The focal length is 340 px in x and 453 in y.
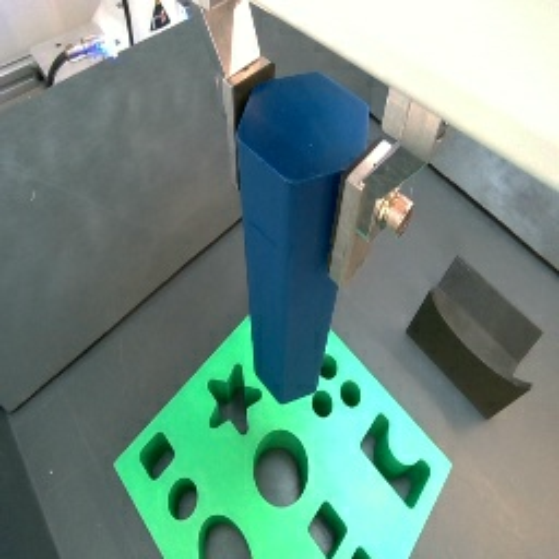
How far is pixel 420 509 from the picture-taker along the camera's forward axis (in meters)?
0.308

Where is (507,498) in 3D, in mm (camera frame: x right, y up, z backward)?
(250, -174, -361)

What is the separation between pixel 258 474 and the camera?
35.9cm

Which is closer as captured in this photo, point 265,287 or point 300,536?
point 265,287

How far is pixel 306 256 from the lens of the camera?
14.6cm

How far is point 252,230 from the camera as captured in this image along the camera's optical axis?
15.5 cm

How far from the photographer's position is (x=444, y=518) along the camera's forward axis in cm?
35.0

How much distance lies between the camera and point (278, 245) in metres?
0.142

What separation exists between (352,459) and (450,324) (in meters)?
0.165

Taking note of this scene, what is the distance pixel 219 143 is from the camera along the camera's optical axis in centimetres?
46.9

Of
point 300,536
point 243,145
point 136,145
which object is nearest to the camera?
point 243,145

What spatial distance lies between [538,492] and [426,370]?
0.464 feet

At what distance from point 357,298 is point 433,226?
16.8cm

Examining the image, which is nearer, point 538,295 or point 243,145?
point 243,145

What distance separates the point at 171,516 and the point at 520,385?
352mm

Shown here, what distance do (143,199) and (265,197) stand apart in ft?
1.065

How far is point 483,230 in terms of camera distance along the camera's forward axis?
524mm

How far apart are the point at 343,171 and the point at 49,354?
389 millimetres

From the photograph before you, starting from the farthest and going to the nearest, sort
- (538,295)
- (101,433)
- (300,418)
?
(538,295)
(101,433)
(300,418)

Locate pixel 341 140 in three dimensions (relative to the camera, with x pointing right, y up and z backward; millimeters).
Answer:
(26, 40, -129)

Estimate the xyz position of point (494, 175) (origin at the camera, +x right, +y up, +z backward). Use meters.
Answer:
(0.369, 0.133, -0.563)

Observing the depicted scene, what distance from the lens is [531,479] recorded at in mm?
371

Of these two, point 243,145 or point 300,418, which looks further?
point 300,418
